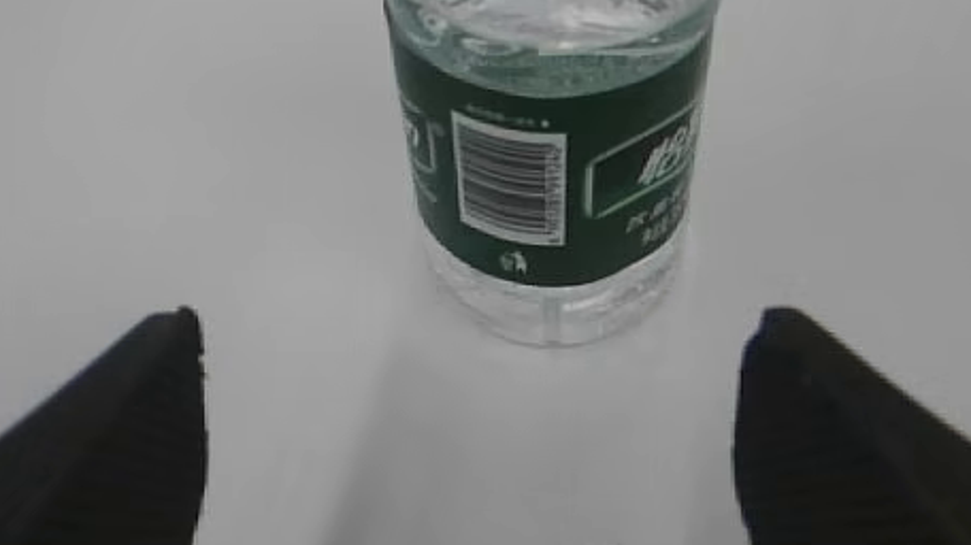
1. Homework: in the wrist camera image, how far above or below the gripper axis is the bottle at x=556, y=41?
1.7 cm up.
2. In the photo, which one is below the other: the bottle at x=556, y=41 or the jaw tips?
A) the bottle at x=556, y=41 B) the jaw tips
B) the jaw tips
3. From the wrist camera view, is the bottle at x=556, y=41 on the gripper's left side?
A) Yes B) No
B) No
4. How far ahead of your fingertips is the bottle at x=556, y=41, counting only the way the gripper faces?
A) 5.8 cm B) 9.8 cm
A) 5.8 cm
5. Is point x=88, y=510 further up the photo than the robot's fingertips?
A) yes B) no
B) no
